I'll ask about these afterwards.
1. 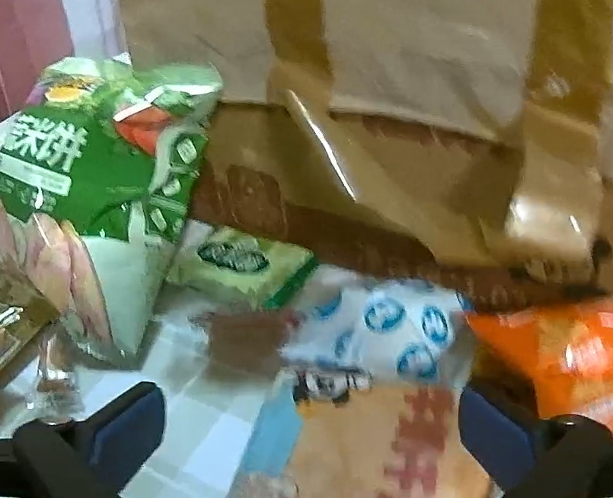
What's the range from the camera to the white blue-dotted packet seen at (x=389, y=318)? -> 220 mm
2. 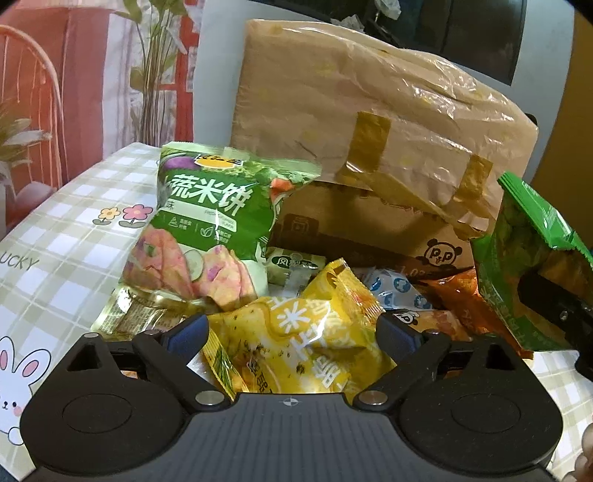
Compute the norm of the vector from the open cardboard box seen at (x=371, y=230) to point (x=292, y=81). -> 157 mm
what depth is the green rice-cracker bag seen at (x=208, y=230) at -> 178 mm
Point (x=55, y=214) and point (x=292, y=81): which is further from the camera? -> Point (x=55, y=214)
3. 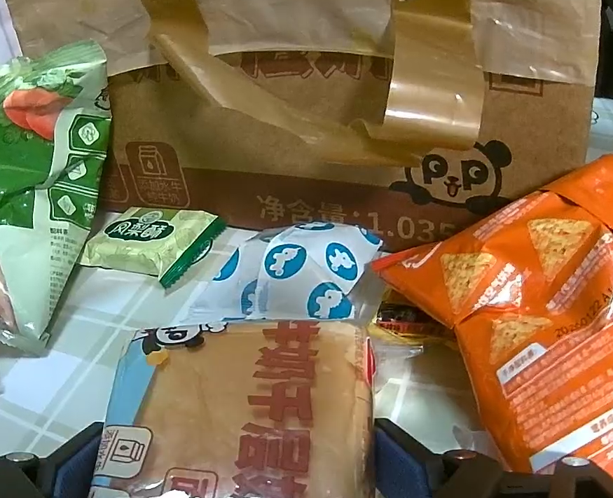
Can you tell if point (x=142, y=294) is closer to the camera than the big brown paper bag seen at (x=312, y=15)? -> No
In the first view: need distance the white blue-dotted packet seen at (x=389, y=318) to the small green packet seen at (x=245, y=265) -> 93 mm
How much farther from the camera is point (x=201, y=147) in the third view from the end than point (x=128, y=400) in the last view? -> 166 mm
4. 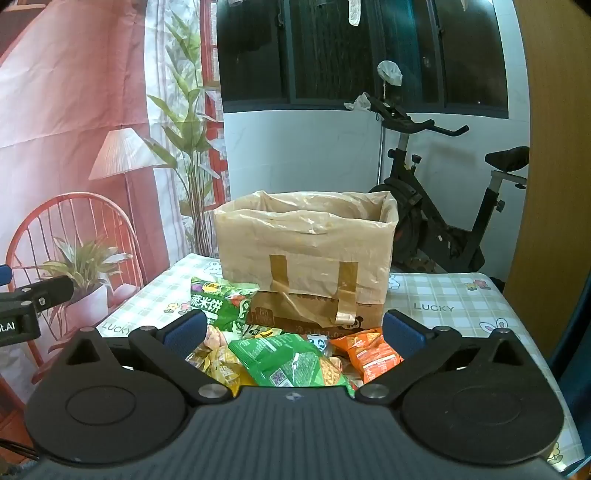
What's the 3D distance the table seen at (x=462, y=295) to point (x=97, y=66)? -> 1052 mm
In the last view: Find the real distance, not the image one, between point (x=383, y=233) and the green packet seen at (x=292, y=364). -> 210 mm
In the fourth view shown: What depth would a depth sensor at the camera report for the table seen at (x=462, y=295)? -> 547 mm
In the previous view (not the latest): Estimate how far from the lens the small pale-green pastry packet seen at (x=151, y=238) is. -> 253 mm
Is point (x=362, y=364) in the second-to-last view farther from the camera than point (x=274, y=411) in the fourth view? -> Yes
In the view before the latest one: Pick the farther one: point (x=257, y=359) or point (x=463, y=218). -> Point (x=463, y=218)
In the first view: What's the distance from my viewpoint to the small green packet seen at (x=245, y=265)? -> 286 mm
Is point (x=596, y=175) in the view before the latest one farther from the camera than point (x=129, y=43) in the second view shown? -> No
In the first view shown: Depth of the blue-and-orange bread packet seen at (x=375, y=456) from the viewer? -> 171 mm
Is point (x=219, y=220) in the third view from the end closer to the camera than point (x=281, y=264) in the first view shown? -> Yes
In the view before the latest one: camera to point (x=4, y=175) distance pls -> 218 mm
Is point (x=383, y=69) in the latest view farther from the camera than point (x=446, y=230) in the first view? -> Yes
